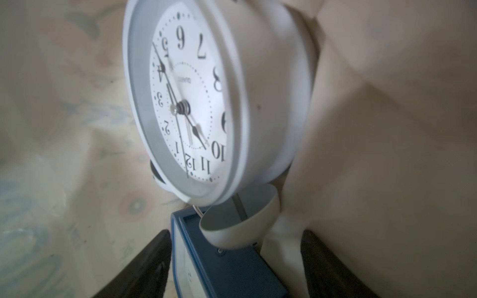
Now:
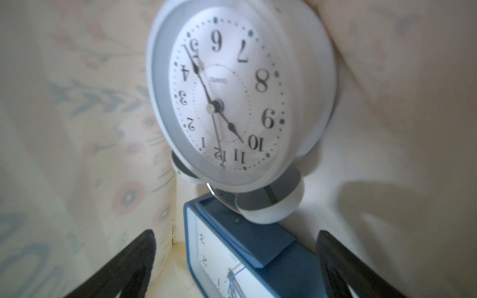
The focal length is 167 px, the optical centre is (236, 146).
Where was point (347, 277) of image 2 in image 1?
on the gripper
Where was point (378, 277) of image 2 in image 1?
on the gripper
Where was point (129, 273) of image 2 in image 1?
on the gripper
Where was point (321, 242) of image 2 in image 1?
on the gripper
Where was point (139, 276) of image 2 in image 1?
on the gripper
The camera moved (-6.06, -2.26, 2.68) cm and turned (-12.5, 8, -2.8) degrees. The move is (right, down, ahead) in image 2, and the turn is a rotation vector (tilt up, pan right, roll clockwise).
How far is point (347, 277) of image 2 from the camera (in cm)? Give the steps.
In image 1: it moves with the camera, so can't triangulate
Depth by eye ≈ 7.1 cm
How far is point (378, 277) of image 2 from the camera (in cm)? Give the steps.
In image 1: it moves with the camera, so can't triangulate
Depth by eye ≈ 6.3 cm
